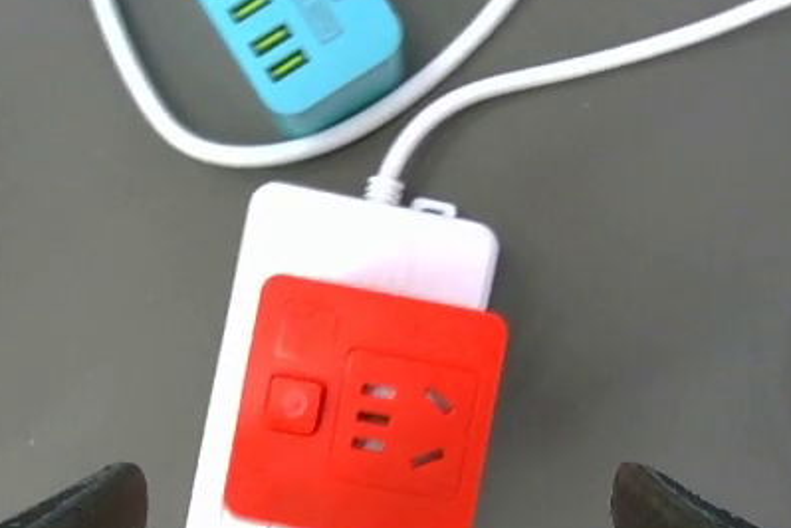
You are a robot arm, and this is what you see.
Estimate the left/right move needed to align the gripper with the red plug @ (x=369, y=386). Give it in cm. left: 0.3cm
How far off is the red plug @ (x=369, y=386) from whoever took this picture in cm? 18.2cm
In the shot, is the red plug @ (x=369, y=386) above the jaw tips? yes
